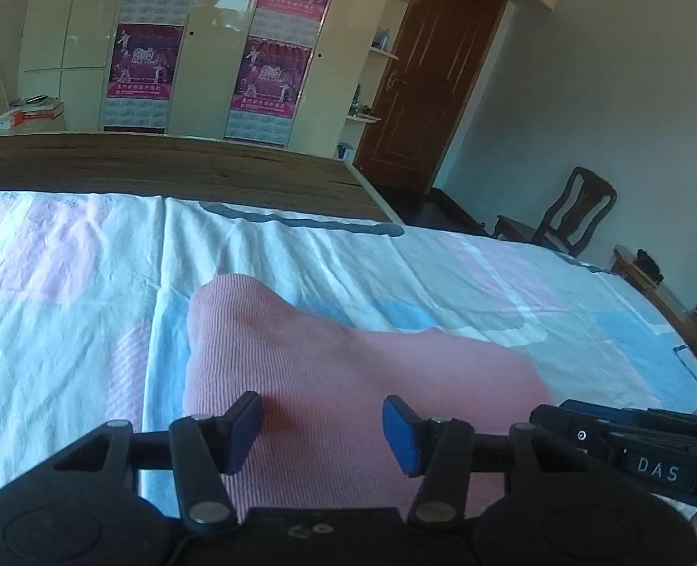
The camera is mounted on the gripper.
Query: Where along the depth axis is pixel <393, 150>, counting from the camera? Use cm. Roughly is fine.
Result: 309cm.
Query: From the camera's viewpoint, is pixel <457, 274> closer in than pixel <167, 356>?
Result: No.
Query: Pixel <381, 201> from the bed at pixel <50, 297>, distance? Use cm. Roughly is fine.
Result: 146cm.
Query: Measure the straight-line distance from pixel <457, 274> to pixel <498, 174>. Use cm. Roughly is fine.
Result: 277cm.
